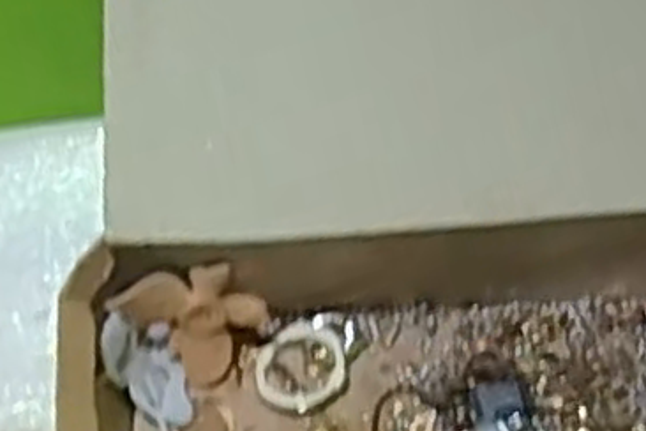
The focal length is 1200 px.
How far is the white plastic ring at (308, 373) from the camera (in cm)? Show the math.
Edge pixels: (301, 320), (301, 416)
Physical size ≈ 5.2 cm
Size in pixels = 416 − 320 = 96 px
Depth = focal length × physical size / size in pixels = 1200 × 5.2 / 96 = 65.0 cm
